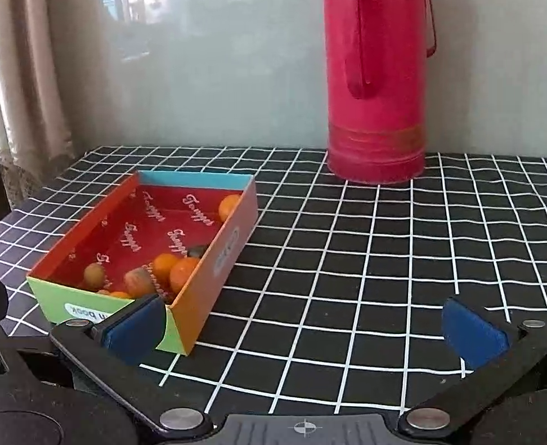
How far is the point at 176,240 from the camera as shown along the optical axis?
49.4 centimetres

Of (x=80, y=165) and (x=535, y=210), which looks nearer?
(x=535, y=210)

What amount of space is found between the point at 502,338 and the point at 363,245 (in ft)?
1.24

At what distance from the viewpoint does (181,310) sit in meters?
0.32

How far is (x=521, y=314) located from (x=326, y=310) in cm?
18.3

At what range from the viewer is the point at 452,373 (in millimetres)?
293

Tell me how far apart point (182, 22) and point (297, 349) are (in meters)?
0.61

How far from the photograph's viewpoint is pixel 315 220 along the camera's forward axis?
0.51 metres

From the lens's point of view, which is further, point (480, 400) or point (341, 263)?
point (341, 263)

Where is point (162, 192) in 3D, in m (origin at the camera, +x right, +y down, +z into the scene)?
(-0.147, -0.039, 0.545)

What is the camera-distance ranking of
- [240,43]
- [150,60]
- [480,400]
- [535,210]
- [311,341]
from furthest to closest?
1. [150,60]
2. [240,43]
3. [535,210]
4. [311,341]
5. [480,400]

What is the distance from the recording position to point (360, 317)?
365 millimetres

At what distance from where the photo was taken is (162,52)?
72.6cm

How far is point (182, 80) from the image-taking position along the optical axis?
2.437ft

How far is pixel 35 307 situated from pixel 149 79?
20.27 inches

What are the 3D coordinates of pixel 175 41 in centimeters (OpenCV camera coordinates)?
(-18.5, -32.8, 71.0)

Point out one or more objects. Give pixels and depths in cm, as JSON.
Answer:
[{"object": "table", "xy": [474, 257], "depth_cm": 41.4}]

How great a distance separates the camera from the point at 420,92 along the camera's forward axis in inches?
21.27
